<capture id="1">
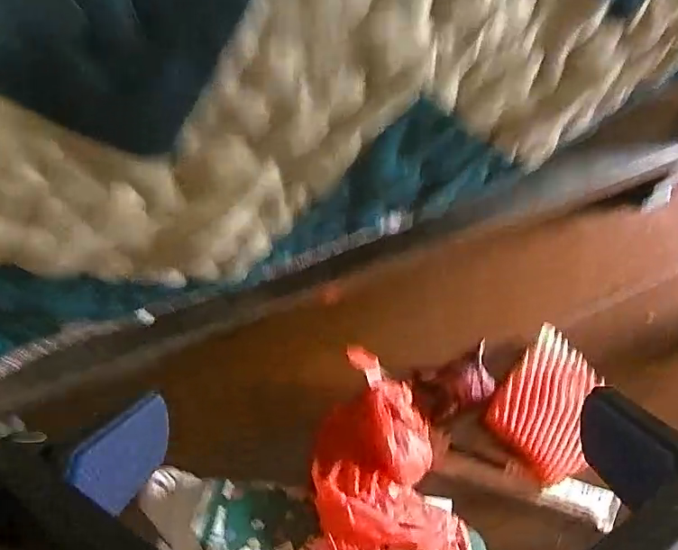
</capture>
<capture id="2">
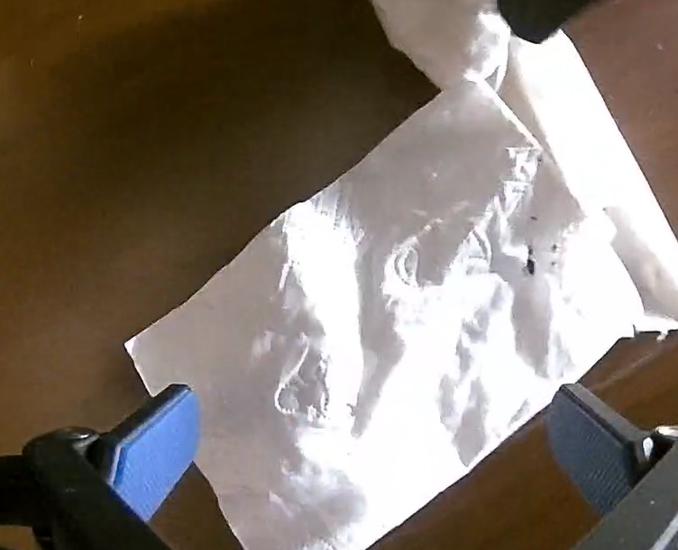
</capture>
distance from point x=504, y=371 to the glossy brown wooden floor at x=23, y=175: 0.156 metres.
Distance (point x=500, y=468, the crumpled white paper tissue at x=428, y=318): 0.056 metres.
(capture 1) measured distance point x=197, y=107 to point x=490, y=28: 0.084 metres.
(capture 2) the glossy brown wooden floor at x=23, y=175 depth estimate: 0.192 metres.
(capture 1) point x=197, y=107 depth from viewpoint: 0.160 metres.
